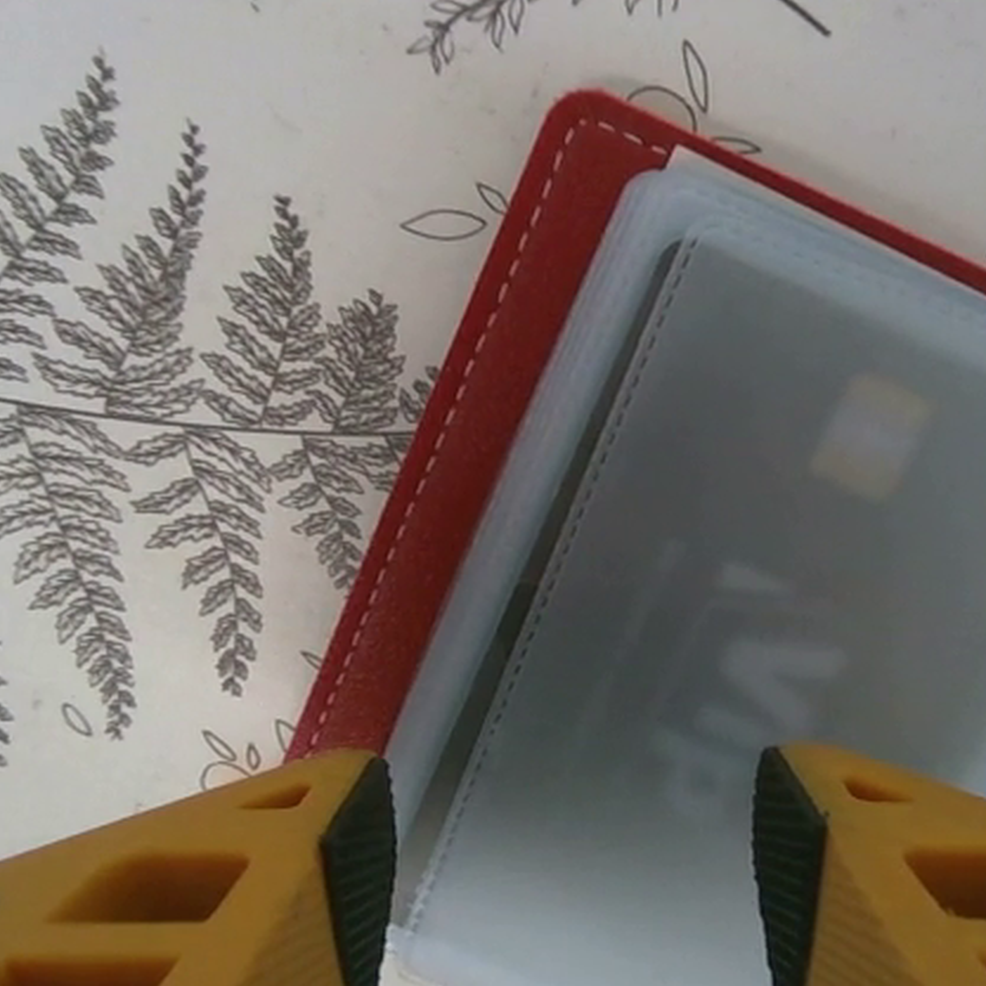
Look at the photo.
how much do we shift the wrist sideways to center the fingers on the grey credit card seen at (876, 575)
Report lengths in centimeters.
Laterally, the grey credit card seen at (876, 575) lies away from the gripper tips by 3.2 centimeters right.
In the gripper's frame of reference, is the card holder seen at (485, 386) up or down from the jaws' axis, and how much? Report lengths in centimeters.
The up/down move of the end effector in its own frame that lines it up with the card holder seen at (485, 386) is 3.3 centimeters up.
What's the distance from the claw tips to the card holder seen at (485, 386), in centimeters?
The card holder seen at (485, 386) sits 4.4 centimeters from the gripper's fingertips.
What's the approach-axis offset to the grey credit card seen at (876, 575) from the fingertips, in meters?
Counting only the direction the gripper points, the grey credit card seen at (876, 575) is ahead of the jaw tips by 0.014 meters.
